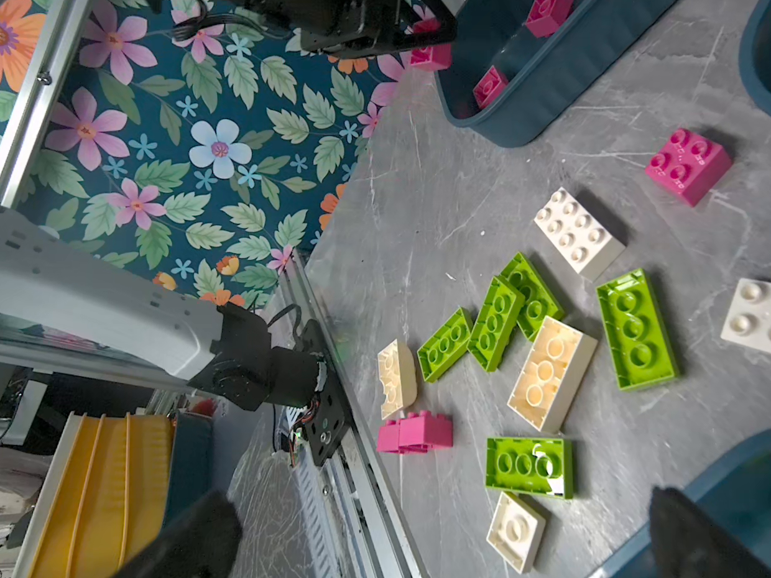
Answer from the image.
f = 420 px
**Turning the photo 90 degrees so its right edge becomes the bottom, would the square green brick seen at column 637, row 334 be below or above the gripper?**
Below.

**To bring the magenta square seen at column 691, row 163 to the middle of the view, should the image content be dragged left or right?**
Left.

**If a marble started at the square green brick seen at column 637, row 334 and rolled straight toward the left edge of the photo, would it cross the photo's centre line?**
Yes.

